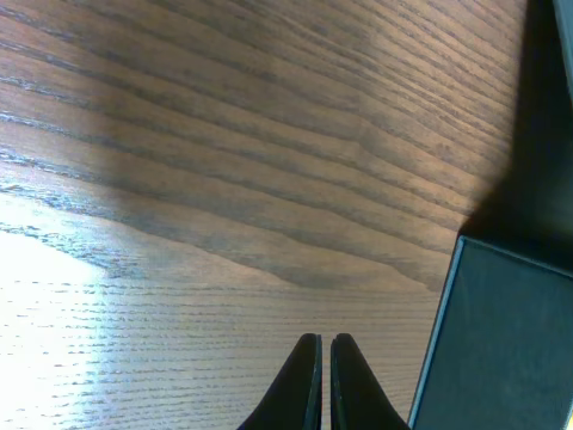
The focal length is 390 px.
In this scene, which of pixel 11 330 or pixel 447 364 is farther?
pixel 447 364

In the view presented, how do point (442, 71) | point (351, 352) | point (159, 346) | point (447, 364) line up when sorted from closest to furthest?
point (351, 352) → point (159, 346) → point (442, 71) → point (447, 364)

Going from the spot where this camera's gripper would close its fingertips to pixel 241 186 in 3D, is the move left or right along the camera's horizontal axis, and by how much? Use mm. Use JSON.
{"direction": "left", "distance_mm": 26}

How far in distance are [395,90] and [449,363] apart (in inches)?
6.18

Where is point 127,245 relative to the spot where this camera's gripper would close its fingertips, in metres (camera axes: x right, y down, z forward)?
(-0.066, -0.023, 0.052)

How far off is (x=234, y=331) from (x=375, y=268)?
0.08 metres

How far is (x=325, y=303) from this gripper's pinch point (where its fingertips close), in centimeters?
9.6

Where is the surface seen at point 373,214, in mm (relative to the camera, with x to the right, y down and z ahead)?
(43, 0, 188)

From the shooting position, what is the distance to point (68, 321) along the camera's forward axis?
146 millimetres

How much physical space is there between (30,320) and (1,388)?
2.6cm

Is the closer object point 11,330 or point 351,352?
point 351,352

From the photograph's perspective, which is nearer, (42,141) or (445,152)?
(42,141)

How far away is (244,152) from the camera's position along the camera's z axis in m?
0.15

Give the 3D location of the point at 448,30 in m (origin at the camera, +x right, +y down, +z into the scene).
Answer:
(0.078, -0.089, 0.178)

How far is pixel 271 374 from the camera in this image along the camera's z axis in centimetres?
18.7

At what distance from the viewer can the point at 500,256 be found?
0.19 meters

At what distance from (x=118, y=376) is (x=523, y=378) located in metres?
0.18

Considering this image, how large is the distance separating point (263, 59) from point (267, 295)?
0.10 meters

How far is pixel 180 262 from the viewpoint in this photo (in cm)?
15.6

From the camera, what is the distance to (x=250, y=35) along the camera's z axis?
0.476 feet

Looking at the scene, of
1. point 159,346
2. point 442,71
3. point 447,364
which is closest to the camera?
point 159,346

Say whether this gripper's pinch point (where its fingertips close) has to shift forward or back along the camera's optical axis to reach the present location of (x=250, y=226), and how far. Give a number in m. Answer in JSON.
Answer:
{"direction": "forward", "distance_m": 0.069}

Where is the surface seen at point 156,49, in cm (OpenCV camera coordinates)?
(-4.3, -5.6, 13.5)

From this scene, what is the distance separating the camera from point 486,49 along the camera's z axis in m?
0.19

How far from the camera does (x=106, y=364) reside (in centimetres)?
15.5

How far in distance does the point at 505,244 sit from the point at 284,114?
14.2 centimetres

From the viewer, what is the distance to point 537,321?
173 mm
